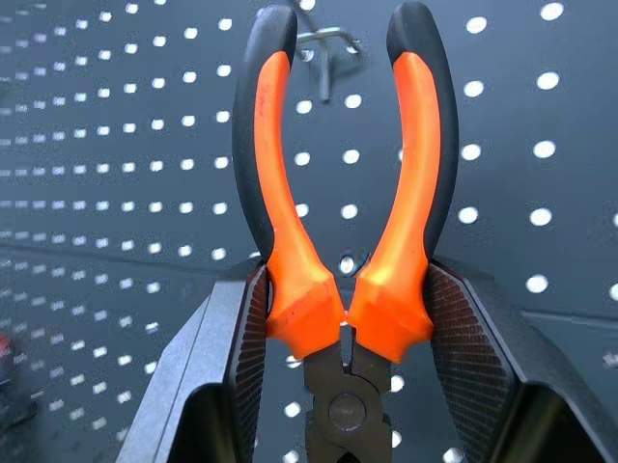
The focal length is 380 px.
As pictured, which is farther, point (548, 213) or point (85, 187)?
point (85, 187)

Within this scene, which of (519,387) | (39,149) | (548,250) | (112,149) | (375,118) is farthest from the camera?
(39,149)

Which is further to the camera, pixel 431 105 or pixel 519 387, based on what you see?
pixel 431 105

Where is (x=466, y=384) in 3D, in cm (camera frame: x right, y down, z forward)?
(3.1, 2.9, 7.1)

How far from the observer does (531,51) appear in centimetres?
13.8

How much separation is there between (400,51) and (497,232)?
85mm

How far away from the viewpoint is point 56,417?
226mm

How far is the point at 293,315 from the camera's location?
0.271 ft

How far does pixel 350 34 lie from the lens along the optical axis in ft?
0.535

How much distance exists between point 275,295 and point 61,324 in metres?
0.208

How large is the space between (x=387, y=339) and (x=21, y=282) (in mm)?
261

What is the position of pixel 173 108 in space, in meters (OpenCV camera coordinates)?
(-0.069, -0.065, 0.201)

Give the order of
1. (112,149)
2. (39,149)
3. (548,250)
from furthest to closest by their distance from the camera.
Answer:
(39,149)
(112,149)
(548,250)

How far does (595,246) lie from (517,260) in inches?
0.97

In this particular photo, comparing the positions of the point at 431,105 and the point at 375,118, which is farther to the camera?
the point at 375,118

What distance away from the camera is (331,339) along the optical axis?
0.083 meters

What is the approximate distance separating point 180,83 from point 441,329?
0.181m

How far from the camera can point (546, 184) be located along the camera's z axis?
0.135m

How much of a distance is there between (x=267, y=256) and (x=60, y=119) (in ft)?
0.732

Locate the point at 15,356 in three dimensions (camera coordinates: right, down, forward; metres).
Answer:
(-0.186, 0.081, 0.243)

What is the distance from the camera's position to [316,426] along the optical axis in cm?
8.2

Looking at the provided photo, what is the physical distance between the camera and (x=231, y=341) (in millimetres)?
63

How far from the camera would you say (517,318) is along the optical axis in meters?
0.066
